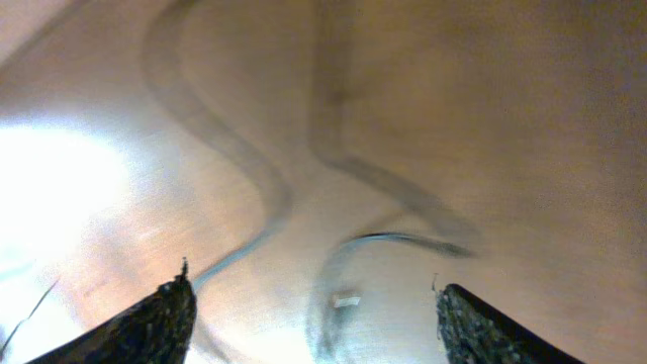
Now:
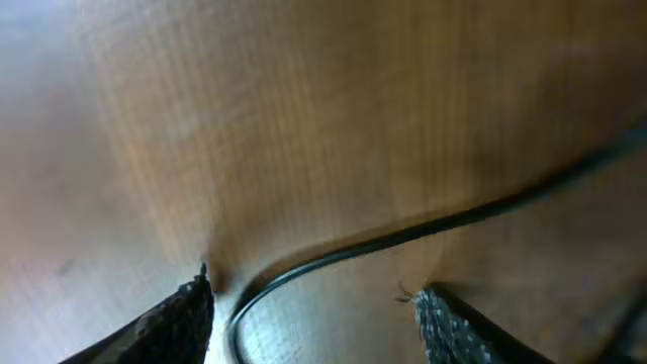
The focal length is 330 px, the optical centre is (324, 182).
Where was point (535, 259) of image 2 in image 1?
[278, 263]
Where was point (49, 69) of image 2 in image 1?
[103, 229]
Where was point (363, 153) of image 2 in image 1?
[200, 235]
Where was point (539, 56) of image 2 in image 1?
[236, 191]
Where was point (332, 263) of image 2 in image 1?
[206, 279]
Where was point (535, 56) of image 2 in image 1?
[235, 191]
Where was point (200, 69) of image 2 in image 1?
[143, 219]
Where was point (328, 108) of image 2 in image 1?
[183, 222]
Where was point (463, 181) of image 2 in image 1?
[235, 238]
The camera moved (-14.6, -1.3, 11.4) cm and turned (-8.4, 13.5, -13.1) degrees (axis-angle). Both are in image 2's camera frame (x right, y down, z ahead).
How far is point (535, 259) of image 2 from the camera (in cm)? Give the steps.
Same point in image 1: (278, 263)
Lens distortion: small
Corrected for the turn = (278, 263) rotated by (8.4, -13.5, 13.1) degrees = (184, 195)
Parallax in x = 184 - 535 = -351 px
Pixels from centre = 184 - 324 = -140 px
Depth = (focal length * move right - pixels from centre * move ahead) / parallax = (330 * (-14.6) - (-140) * 11.4) / (-351) = (-4818 - (-1596)) / (-351) = -3222 / (-351) = 9.2 cm
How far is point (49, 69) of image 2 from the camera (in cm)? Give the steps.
Same point in image 1: (103, 229)
Lens distortion: small
Corrected for the turn = (103, 229) rotated by (8.4, -13.5, 13.1) degrees = (-34, 112)
Parallax in x = -34 - 49 = -83 px
Pixels from centre = -34 - 324 = -358 px
Depth = (focal length * move right - pixels from centre * move ahead) / parallax = (330 * (-14.6) - (-358) * 11.4) / (-83) = (-4818 - (-4081.2)) / (-83) = -736.8 / (-83) = 8.9 cm
